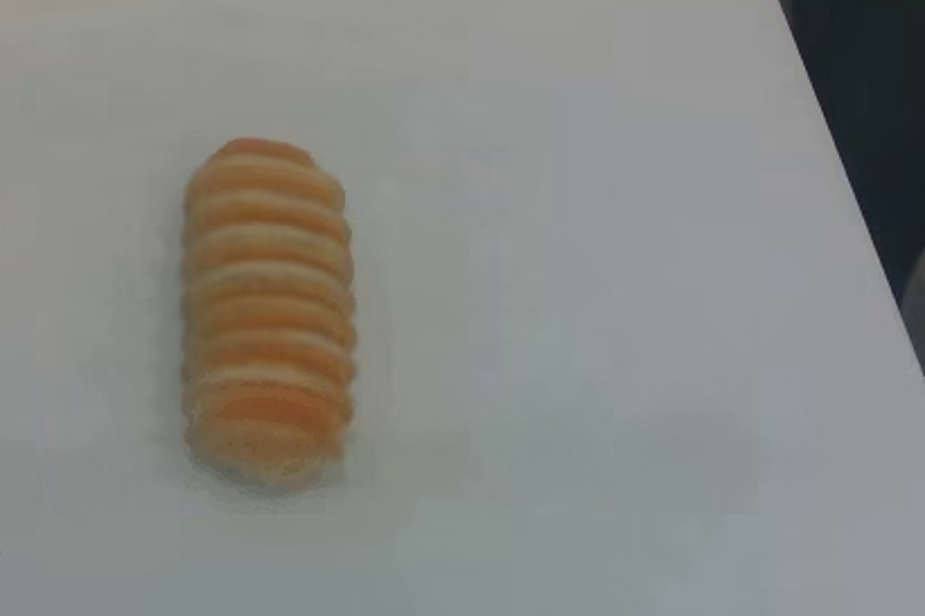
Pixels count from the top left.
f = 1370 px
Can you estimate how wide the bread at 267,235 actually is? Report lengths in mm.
59 mm
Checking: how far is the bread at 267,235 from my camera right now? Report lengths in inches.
19.5 in
